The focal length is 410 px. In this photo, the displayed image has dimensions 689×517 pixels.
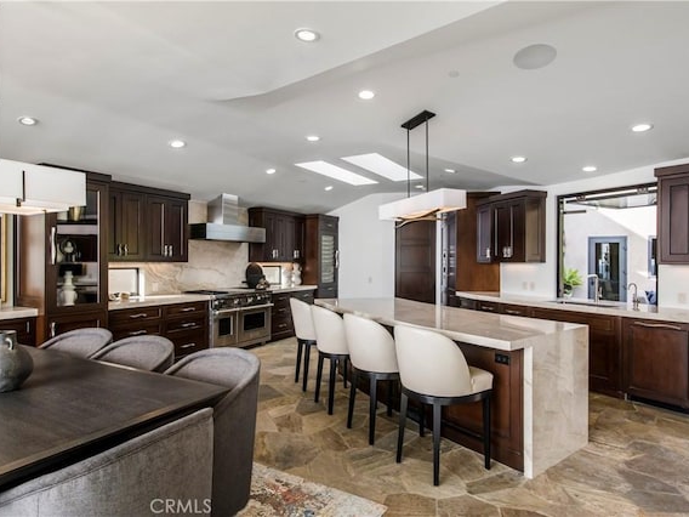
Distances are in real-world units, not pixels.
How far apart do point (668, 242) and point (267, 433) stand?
4.05 meters

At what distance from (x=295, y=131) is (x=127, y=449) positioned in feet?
11.3

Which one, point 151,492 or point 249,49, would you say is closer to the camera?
point 151,492

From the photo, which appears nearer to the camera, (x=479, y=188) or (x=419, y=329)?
(x=419, y=329)

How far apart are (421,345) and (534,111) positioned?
7.14 ft

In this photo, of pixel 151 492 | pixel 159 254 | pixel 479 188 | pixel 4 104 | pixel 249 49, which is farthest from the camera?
pixel 479 188

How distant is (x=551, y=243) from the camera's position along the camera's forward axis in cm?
541

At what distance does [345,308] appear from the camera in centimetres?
402

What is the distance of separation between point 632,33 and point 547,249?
11.6 ft

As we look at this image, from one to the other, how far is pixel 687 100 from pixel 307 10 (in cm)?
280

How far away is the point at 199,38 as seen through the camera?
7.53ft

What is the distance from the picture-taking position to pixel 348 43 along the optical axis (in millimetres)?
2293

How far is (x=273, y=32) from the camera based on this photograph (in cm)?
222

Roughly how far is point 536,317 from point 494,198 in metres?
1.87

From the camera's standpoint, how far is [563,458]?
2.75 meters

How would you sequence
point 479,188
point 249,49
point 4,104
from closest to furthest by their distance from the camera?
point 249,49, point 4,104, point 479,188

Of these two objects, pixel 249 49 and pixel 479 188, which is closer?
pixel 249 49

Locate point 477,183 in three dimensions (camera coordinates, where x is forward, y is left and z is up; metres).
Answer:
(6.01, -1.95, 1.10)

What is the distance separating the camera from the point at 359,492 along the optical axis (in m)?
2.40

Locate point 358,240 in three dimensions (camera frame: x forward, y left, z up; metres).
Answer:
(8.01, -0.28, 0.34)

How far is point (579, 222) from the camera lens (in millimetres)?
5442

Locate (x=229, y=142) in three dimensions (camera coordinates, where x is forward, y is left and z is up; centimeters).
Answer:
(447, 123, 125)

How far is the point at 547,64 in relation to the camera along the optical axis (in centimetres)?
263
